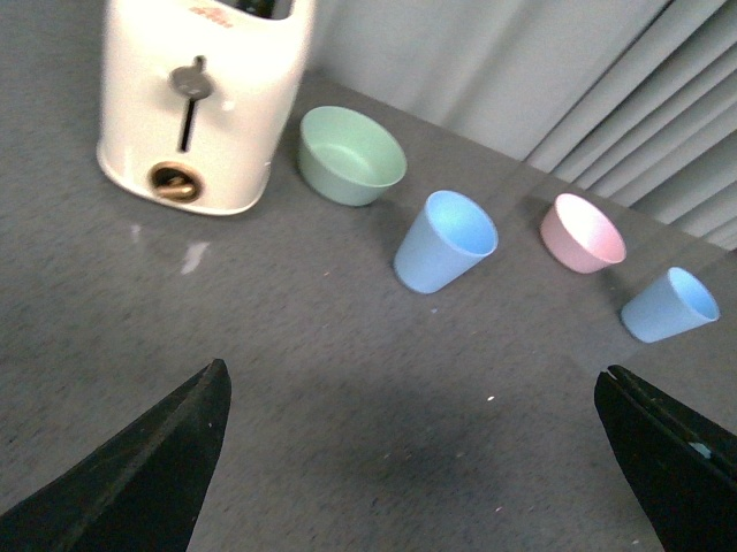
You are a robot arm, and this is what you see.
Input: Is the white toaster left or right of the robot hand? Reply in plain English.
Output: Left, judging by the image.
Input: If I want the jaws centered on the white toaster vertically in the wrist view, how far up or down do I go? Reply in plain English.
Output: Shift 42mm up to line up.
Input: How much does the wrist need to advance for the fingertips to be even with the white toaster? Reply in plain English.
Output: Around 213mm forward.
